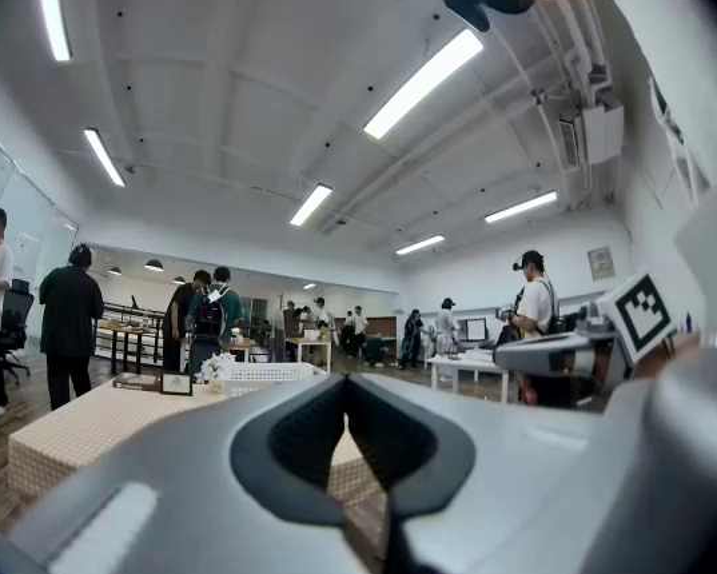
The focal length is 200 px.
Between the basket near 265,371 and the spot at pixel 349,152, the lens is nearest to the basket near 265,371.
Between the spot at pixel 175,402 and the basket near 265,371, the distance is 40 centimetres.
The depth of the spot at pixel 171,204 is 276 centimetres.
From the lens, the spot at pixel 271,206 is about 385 centimetres away.
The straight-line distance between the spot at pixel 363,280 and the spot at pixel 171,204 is 469 centimetres.
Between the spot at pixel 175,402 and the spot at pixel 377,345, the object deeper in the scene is the spot at pixel 377,345.
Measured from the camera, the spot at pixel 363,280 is 523 centimetres away.
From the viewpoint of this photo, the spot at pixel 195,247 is 303 centimetres away.
